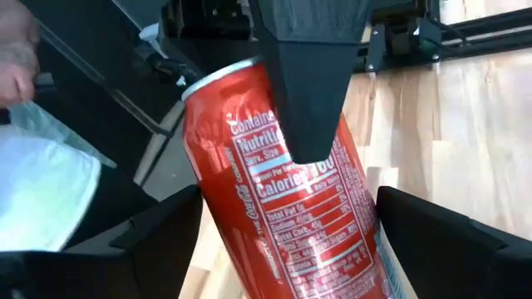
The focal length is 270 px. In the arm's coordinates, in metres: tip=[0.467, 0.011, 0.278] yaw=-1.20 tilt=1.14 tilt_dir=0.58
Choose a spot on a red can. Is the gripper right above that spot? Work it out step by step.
Red can: at (293, 210)
Going straight down, the gripper lands at: (297, 195)
Offset right in the picture ≈ 0.003 m
Offset up in the picture ≈ -0.015 m
Picture right, in the arm's axes = (cos(yaw), sin(yaw)) = (cos(-1.20), sin(-1.20)) = (0.362, -0.932)
Picture up, in the arm's axes = (-sin(yaw), cos(yaw)) = (0.932, 0.362)
Move = offset right × picture right + offset up × picture up = 0.003 × (0.362, -0.932) + (-0.015) × (0.932, 0.362) = (-0.013, -0.008) m
Target = tip + move = (0.467, 0.011) + (-0.013, -0.008) = (0.454, 0.003) m
Length of the move = √((-0.013)² + (-0.008)²) = 0.015 m
Lined up (within 0.02 m)? 0.015 < 0.02, so yes
